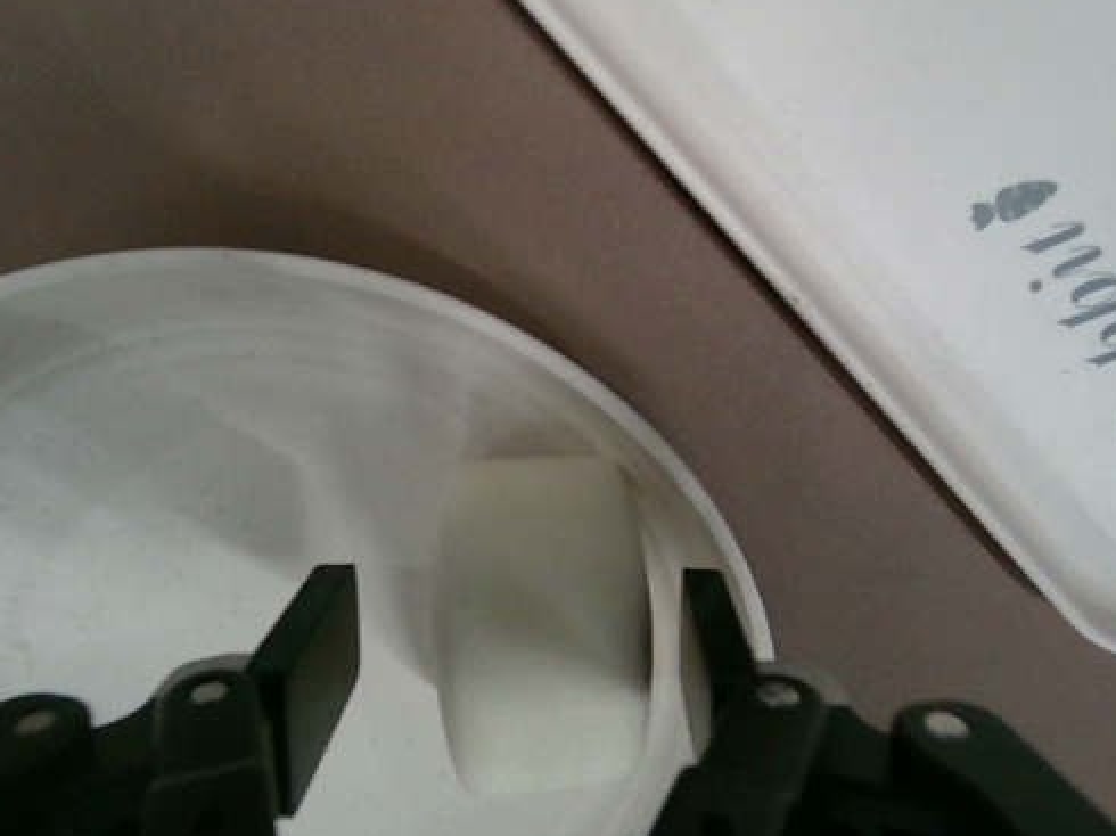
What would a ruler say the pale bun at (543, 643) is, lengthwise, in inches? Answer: About 2.2 in
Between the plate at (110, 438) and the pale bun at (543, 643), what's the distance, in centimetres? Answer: About 9.0 cm
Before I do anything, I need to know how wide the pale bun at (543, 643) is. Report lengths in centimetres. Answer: About 3.6 cm
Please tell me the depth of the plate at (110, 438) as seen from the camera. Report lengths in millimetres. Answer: About 165 mm
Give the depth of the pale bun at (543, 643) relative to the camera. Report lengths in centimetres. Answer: About 14.4 cm
